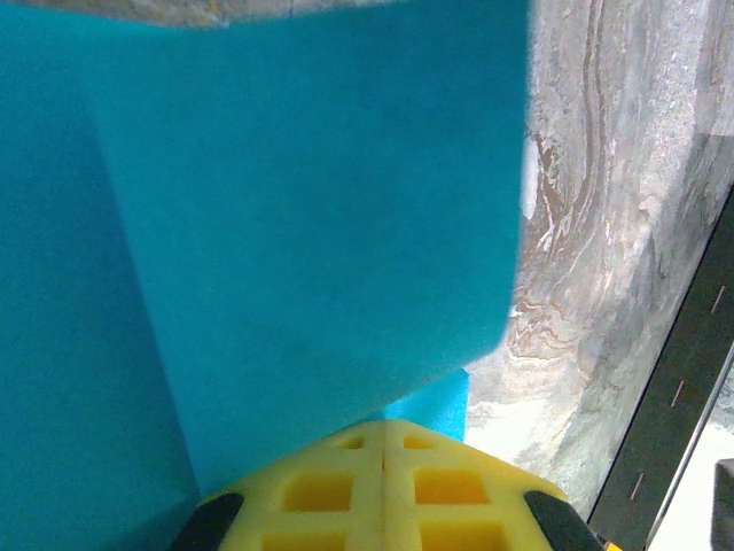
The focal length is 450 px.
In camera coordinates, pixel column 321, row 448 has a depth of 8 centimetres.
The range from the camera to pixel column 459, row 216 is 8 centimetres.
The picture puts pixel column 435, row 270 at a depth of 8 centimetres.
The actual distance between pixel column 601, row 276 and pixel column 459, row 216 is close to 12 centimetres.
